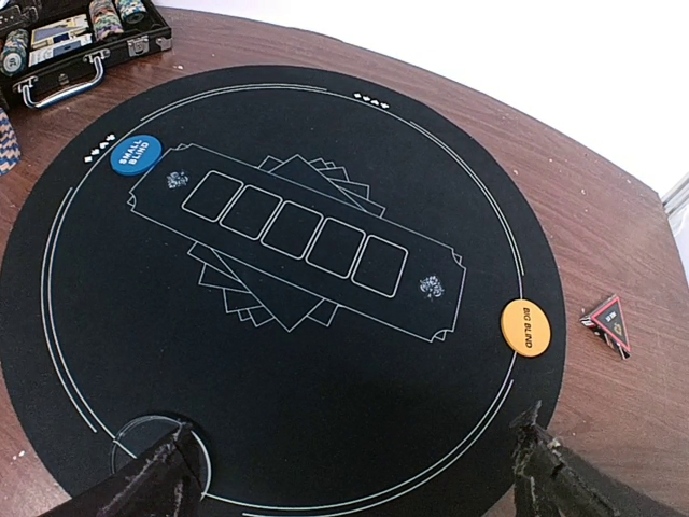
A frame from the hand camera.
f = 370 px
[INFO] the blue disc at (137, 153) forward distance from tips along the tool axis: 22.6cm
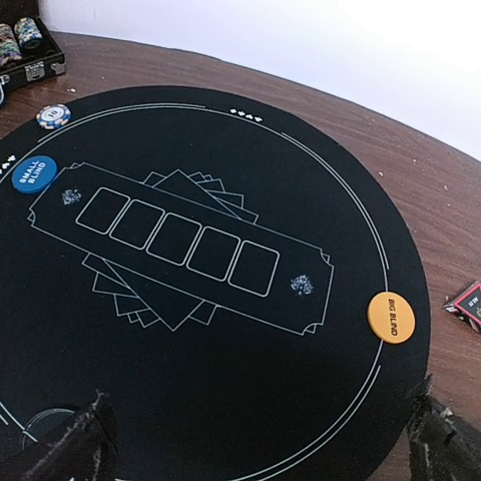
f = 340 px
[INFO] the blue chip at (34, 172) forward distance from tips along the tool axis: 21.8cm
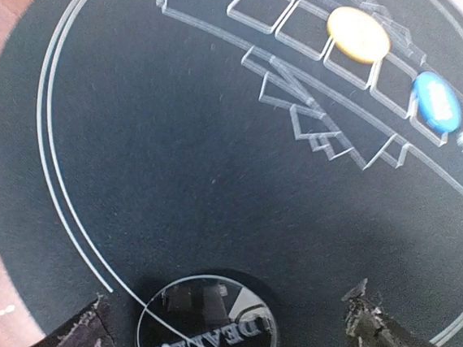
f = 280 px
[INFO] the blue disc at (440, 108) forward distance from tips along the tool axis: 9.8cm
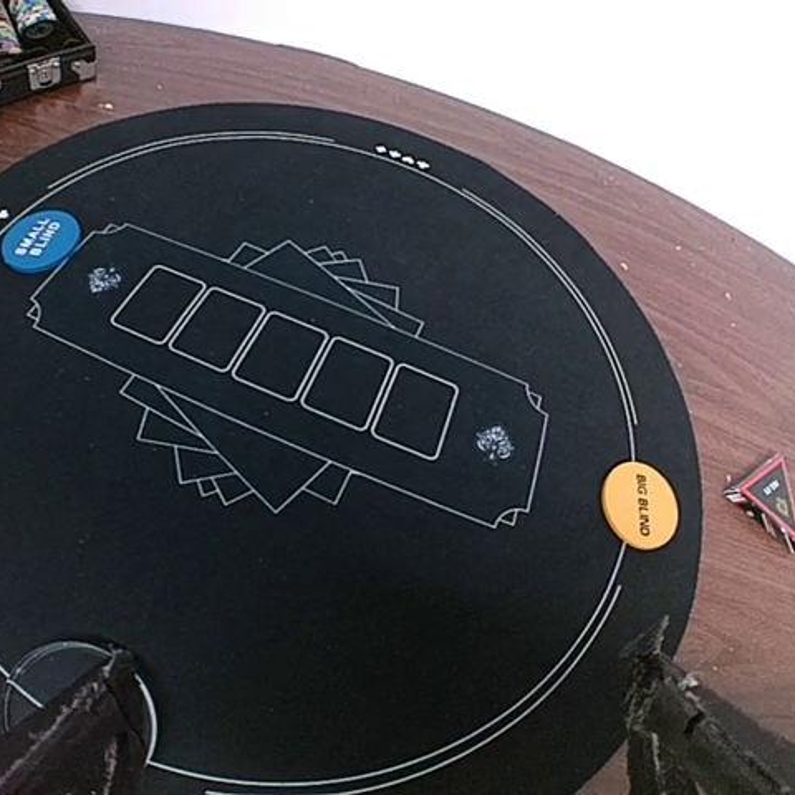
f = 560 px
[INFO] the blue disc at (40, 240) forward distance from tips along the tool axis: 22.4cm
